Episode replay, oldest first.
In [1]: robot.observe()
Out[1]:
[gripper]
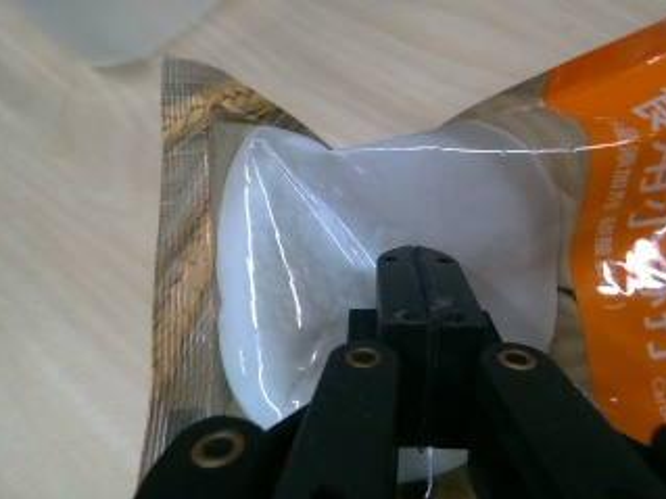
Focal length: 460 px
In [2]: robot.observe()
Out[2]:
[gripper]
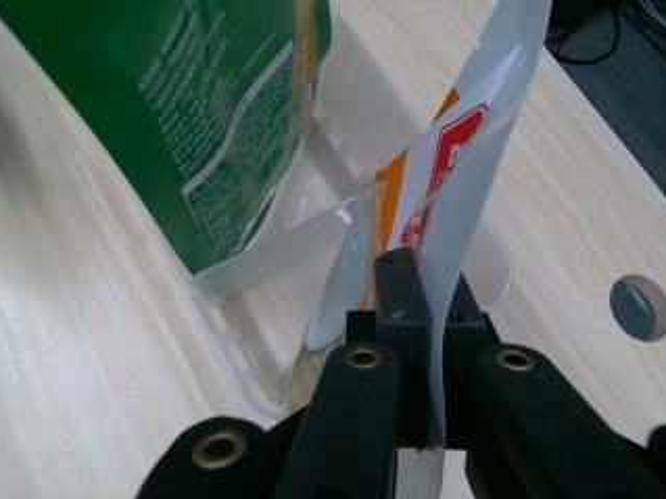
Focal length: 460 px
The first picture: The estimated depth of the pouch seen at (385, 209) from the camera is 12.0 centimetres.
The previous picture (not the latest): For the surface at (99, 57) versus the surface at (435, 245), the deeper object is the surface at (99, 57).
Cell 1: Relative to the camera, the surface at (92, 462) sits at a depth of 12.4 centimetres.
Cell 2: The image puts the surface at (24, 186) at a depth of 30.6 centimetres.
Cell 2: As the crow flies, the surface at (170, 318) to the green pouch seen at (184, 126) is 16.5 centimetres.
